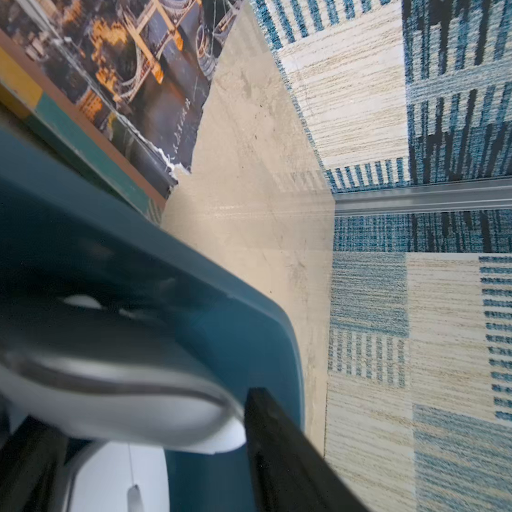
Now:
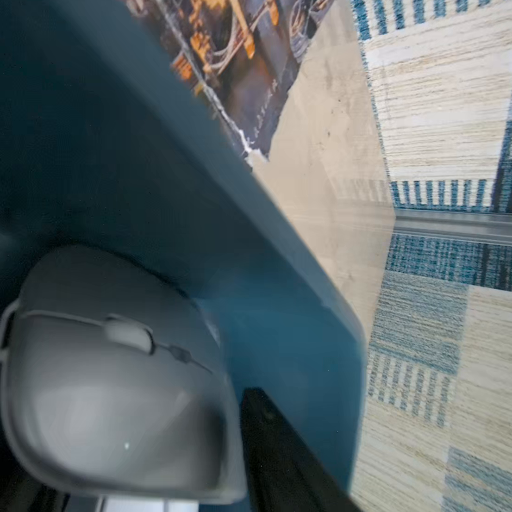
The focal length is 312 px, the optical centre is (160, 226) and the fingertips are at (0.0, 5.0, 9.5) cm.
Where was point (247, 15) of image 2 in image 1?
[151, 45]
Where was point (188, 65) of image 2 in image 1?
[97, 98]
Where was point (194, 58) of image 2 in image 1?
[103, 91]
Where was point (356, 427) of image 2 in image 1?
[299, 401]
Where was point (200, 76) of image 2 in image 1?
[111, 106]
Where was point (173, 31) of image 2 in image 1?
[77, 70]
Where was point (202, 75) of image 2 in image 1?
[112, 105]
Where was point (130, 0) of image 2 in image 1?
[29, 48]
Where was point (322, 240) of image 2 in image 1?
[266, 234]
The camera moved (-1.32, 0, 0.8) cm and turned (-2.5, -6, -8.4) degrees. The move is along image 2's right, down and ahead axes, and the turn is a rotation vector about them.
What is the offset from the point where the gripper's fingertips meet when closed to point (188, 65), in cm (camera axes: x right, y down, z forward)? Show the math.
Match in image 1: (97, 98)
Lens distortion: small
Without the rotation = (97, 98) rotated by (2.5, 6, 8.4) degrees = (150, 78)
Shift in x = 150 - 188 = -38 px
Pixels from centre = 150 - 160 = -10 px
Depth = (focal length · move right - pixels from centre · move ahead) / shift = (312 · (-1.32) - (-10) · 0.8) / (-38) = (-411.84 - (-8)) / (-38) = -403.84 / (-38) = 10.6 cm
Right of the camera ≈ 0.9 cm
Down from the camera ≈ -5.1 cm
From the fingertips = (right, down, depth) - fingertips = (0.9, -5.1, 10.6) - (0.0, 5.0, 9.5) = (0.9, -10.1, 1.1) cm
Between the fingers? no
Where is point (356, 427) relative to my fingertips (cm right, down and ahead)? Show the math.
Match in image 1: (299, 401)
Lens distortion: small
Without the rotation = (299, 401) rotated by (2.5, 6, 8.4) degrees = (308, 413)
Shift in x = 308 - 356 = -48 px
Pixels from centre = 308 - 160 = 148 px
Depth = (focal length · move right - pixels from centre · move ahead) / shift = (312 · (-1.32) - 148 · 0.8) / (-48) = (-411.84 - 118.4) / (-48) = -530.24 / (-48) = 11.0 cm
Right of the camera ≈ 7.0 cm
Down from the camera ≈ 6.7 cm
From the fingertips = (right, down, depth) - fingertips = (7.0, 6.7, 11.0) - (0.0, 5.0, 9.5) = (7.0, 1.7, 1.5) cm
Between the fingers? no
